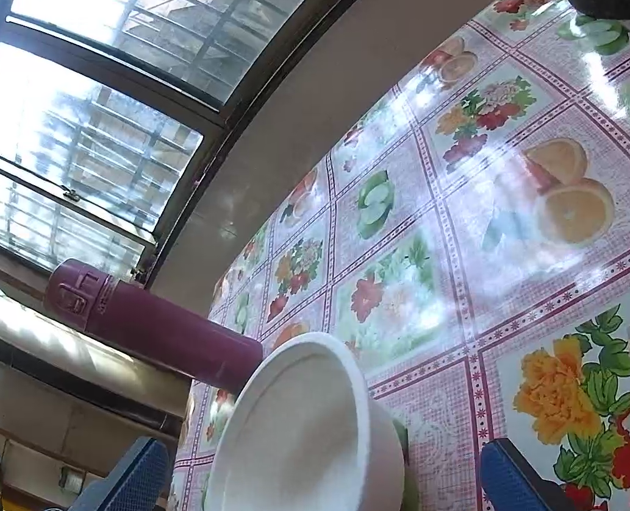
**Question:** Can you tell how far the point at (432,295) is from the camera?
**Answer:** Looks like 210 mm.

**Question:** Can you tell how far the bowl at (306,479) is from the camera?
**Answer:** Looks like 206 mm.

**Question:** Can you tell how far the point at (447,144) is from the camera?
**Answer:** Looks like 277 mm.

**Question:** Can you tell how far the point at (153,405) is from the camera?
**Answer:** Looks like 1683 mm.

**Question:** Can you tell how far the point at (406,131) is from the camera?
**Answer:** Looks like 350 mm.

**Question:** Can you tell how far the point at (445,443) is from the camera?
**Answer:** Looks like 147 mm.

